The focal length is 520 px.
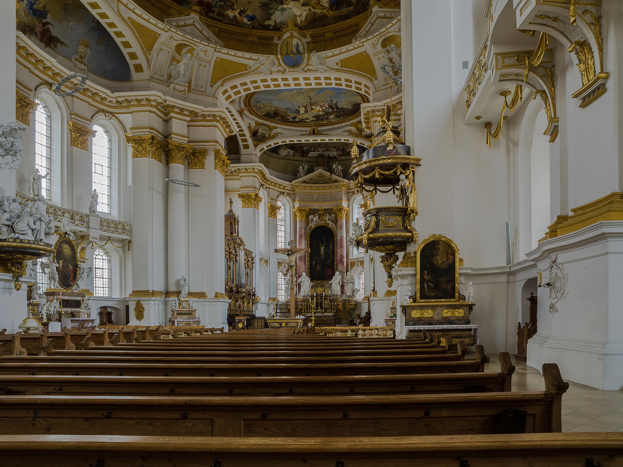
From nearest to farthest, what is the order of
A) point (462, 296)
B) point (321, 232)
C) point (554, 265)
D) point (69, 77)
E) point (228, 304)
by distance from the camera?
point (554, 265) < point (462, 296) < point (69, 77) < point (228, 304) < point (321, 232)

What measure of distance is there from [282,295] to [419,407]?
2864cm

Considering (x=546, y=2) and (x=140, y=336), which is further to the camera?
(x=140, y=336)

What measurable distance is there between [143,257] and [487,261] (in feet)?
41.3

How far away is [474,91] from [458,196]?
2253mm

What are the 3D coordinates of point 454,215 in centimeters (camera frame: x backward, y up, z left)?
(-1120, 40, -310)

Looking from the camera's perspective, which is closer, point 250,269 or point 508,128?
point 508,128

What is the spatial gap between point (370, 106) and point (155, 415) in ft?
60.5

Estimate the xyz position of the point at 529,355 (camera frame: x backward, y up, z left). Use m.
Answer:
(-7.50, -1.77, -3.16)

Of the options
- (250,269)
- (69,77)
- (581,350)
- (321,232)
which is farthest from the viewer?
(321,232)

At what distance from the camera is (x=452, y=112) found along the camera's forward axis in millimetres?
11500

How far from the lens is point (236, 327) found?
2270 centimetres

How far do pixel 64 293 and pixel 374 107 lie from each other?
497 inches

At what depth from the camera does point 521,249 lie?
34.0ft

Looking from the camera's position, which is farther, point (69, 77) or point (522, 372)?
point (69, 77)

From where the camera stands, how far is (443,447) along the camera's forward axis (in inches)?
68.3

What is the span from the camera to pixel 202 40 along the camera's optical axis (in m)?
20.0

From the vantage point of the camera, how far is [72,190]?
56.3ft

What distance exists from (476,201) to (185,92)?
45.0ft

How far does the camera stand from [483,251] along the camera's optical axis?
10.9 m

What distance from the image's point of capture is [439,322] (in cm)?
990

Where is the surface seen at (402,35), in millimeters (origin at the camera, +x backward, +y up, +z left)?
(-13688, 5242, -2400)

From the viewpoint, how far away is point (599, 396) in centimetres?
472
